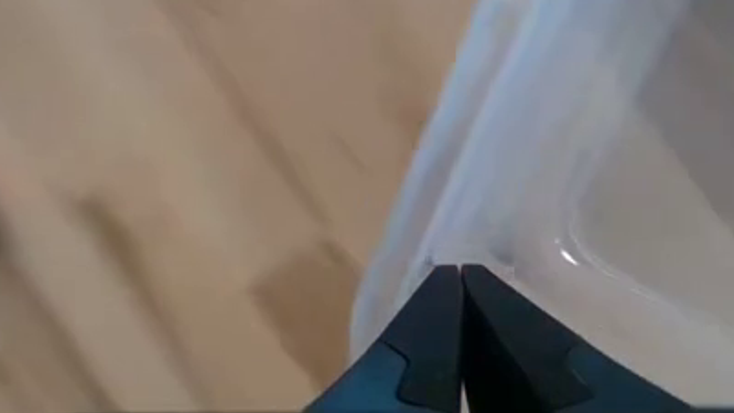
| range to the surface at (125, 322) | 22.1 cm |
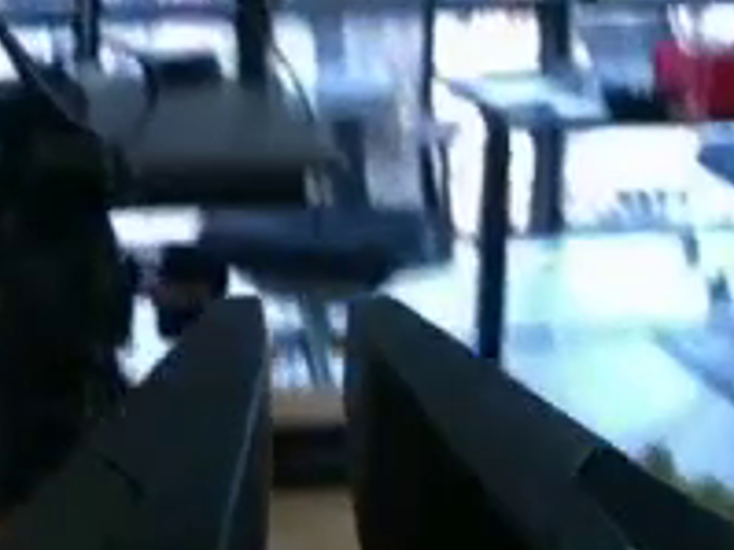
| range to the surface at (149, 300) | 69.2 cm |
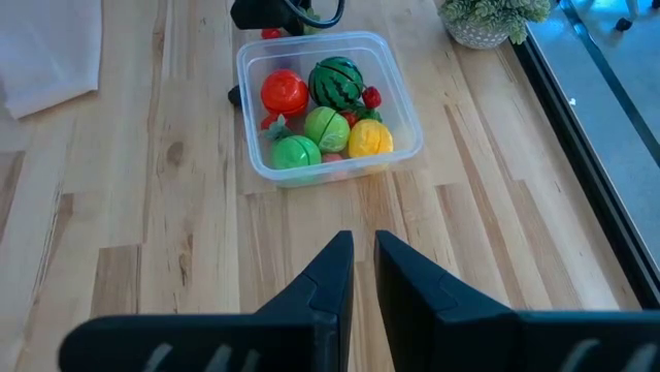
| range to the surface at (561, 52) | 204.7 cm |
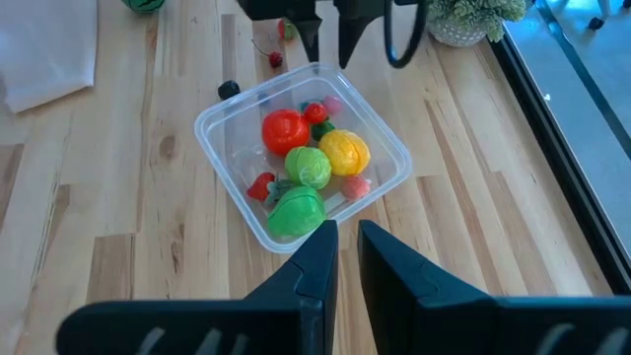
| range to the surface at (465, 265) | 35.0 cm |
